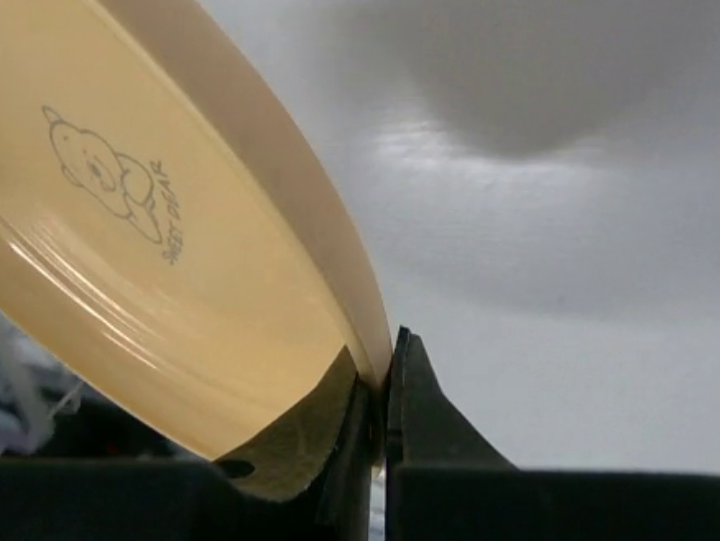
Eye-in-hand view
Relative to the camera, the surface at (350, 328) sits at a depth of 108 mm.
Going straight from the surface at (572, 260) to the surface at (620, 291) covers 27 mm.
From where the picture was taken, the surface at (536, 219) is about 308 mm away.
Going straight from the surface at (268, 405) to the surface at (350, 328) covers 96 mm.
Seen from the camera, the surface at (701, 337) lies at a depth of 293 mm.
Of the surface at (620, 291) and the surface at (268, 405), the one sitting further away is the surface at (620, 291).
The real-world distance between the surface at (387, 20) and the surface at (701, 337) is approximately 210 mm.
